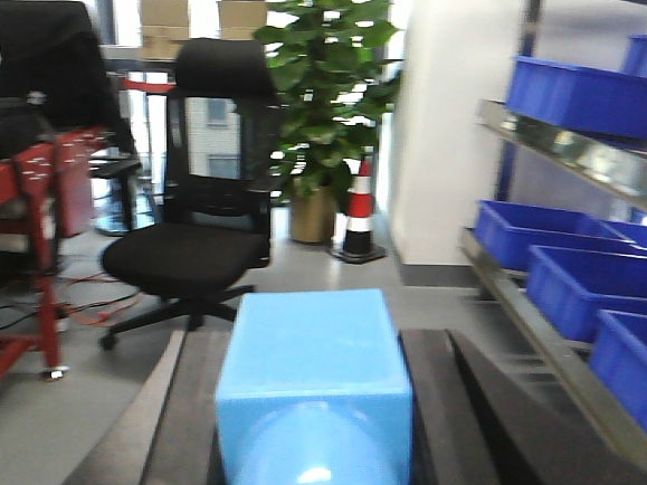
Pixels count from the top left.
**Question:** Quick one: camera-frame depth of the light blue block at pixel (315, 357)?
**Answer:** Looks like 9 cm.

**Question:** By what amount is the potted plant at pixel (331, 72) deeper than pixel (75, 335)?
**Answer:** By about 46 cm.

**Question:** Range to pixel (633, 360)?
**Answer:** 126 cm, roughly.

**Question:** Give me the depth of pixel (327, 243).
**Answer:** About 293 cm.

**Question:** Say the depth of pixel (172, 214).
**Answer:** I'd say 209 cm.

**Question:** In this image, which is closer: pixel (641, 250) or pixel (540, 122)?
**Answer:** I'd say pixel (540, 122).

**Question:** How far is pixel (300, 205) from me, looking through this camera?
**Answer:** Its depth is about 281 cm.

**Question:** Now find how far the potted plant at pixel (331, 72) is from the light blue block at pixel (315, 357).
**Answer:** About 253 cm, straight-line.

